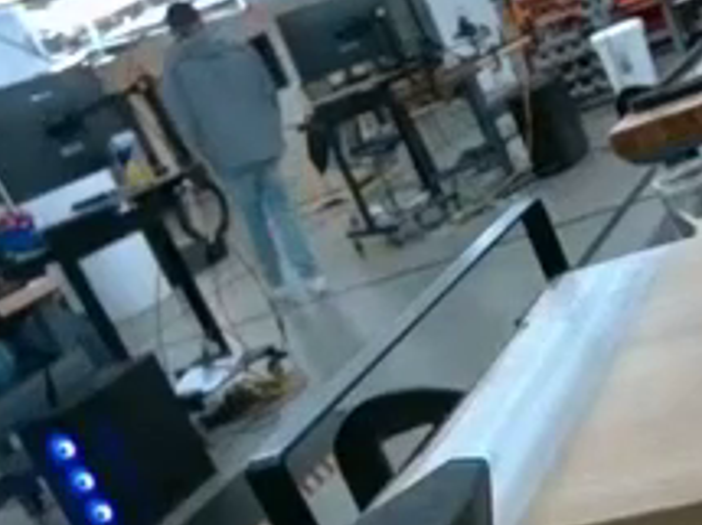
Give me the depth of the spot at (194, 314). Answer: The depth is 4.74 m.
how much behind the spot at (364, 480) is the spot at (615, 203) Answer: Roughly 4.09 m farther from the camera.
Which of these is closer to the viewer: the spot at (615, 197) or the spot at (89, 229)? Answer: The spot at (89, 229), I think.
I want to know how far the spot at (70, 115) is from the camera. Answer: Approximately 4.40 m.
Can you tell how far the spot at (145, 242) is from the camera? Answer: It's about 4.61 m away.
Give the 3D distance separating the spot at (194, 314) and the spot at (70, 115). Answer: I get 0.93 m.
